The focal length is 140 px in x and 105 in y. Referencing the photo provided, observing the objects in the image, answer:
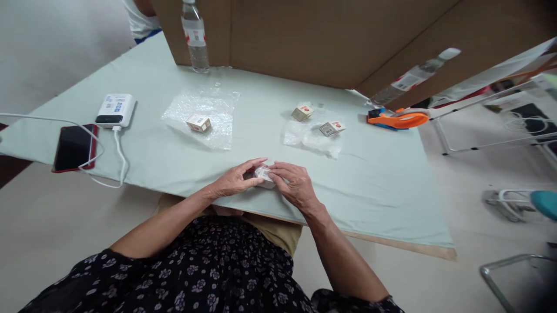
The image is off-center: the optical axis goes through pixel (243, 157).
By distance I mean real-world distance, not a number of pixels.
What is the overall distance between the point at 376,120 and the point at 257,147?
0.471 m

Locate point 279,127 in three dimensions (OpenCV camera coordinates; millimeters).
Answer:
(119, -132, 450)

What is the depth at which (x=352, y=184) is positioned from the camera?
0.391 metres

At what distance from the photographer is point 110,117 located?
367 millimetres

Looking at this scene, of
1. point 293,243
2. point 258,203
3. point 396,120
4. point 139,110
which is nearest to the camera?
point 258,203

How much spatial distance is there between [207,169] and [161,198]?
0.825 ft

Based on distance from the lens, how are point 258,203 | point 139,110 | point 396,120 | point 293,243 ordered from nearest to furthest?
1. point 258,203
2. point 293,243
3. point 139,110
4. point 396,120

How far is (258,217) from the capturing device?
1.462 ft

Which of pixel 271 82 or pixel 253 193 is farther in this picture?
pixel 271 82

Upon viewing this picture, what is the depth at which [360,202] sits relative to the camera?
0.369 m

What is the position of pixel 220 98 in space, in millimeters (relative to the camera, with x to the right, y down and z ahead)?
(-82, -272, 477)

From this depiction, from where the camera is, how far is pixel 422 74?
0.409m

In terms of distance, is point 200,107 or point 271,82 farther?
point 271,82

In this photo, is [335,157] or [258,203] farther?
[335,157]

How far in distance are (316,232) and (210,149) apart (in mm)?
340

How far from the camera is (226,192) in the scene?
0.281 m

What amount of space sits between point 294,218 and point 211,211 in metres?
0.284

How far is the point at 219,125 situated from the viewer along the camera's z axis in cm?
42.4

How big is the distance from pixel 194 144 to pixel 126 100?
270 mm

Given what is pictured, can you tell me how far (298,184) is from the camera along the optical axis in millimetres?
262

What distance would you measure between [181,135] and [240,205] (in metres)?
0.302

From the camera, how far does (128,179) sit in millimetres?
335

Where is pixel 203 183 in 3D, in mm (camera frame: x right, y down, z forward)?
(-100, 87, 342)
